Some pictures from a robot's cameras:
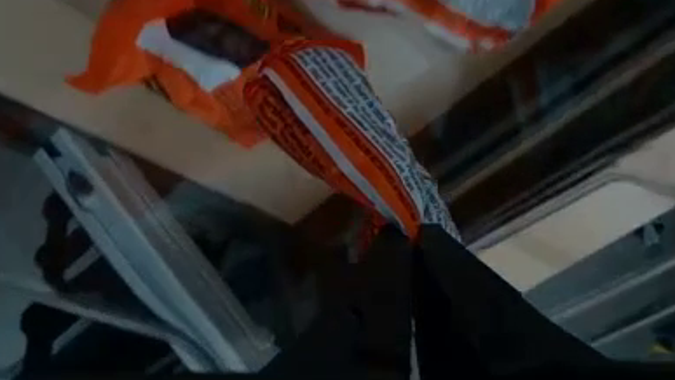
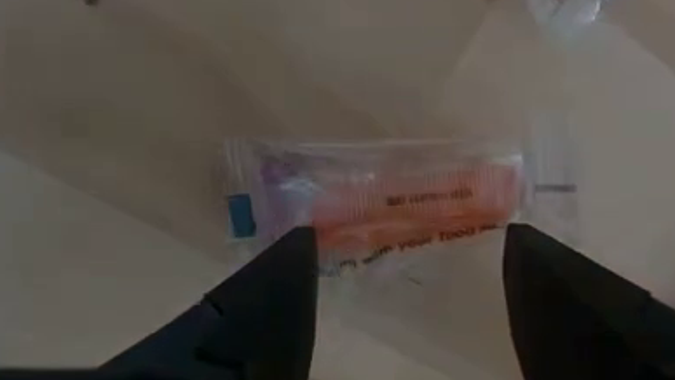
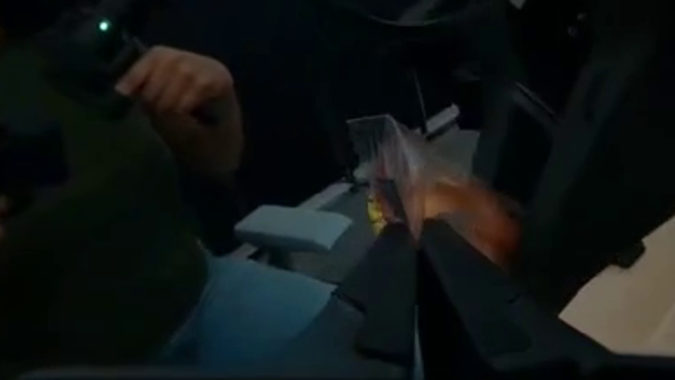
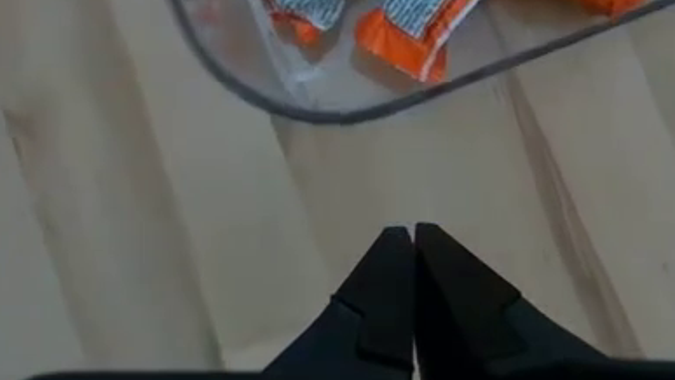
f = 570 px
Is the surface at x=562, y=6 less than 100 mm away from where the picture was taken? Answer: no
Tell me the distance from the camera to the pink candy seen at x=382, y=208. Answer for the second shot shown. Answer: I'd say 128 mm.
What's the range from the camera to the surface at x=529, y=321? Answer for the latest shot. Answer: Roughly 67 mm.
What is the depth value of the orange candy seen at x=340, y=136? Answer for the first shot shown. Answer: It's roughly 107 mm from the lens.
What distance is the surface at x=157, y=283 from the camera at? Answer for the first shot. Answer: It's 195 mm away.
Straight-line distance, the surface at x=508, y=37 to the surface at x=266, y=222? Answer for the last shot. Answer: The distance is about 114 mm.
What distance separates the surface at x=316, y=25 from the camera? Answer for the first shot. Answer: Depth: 178 mm.
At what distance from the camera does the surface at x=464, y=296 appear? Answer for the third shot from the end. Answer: It's 140 mm away.
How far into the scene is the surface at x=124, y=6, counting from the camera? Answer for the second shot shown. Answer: The surface at x=124, y=6 sits about 106 mm away.
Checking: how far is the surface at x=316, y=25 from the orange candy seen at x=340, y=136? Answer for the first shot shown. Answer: approx 83 mm
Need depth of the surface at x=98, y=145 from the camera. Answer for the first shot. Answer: 197 mm, roughly.
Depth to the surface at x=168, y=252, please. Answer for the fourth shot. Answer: Around 209 mm.
